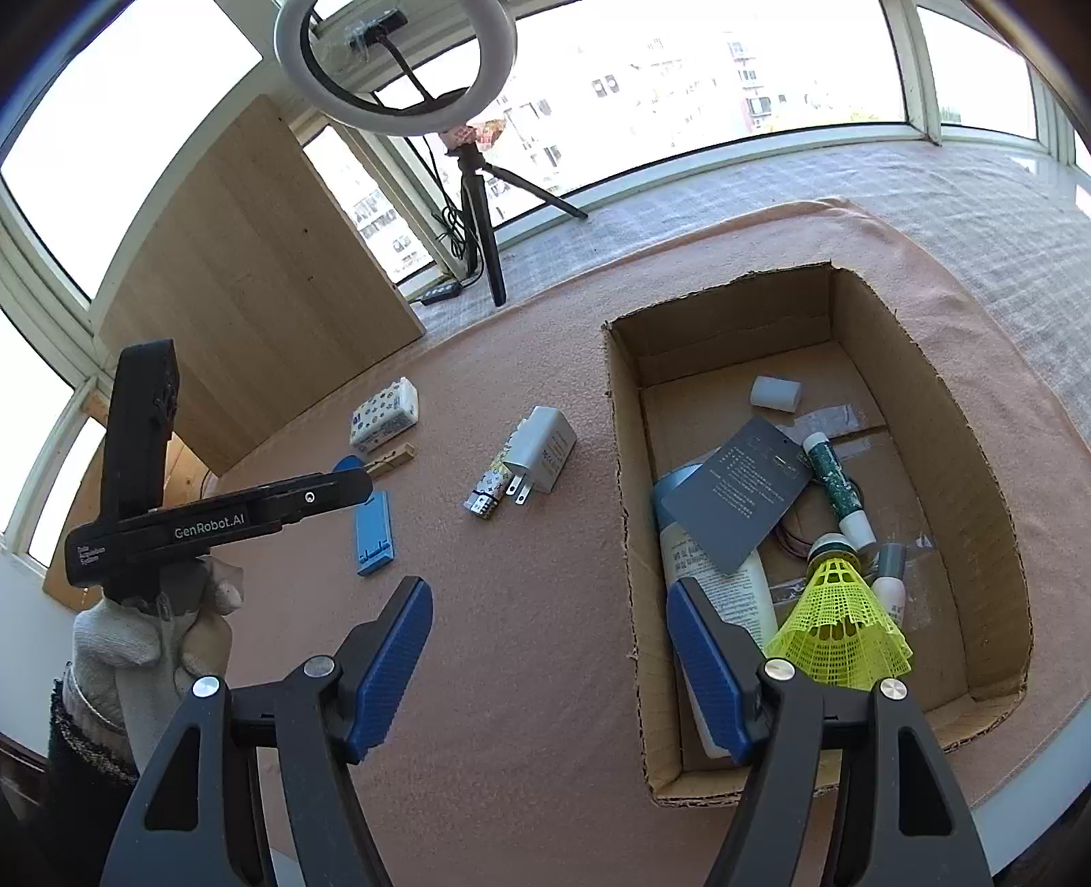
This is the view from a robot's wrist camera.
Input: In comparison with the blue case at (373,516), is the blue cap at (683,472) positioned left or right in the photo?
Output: right
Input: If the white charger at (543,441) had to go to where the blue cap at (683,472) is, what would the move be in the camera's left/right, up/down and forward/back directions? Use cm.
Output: right by 7.4 centimeters, down by 2.0 centimeters and back by 5.5 centimeters
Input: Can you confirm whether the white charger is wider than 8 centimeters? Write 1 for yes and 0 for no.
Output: 0
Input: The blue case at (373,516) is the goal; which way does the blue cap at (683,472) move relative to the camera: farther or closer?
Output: farther
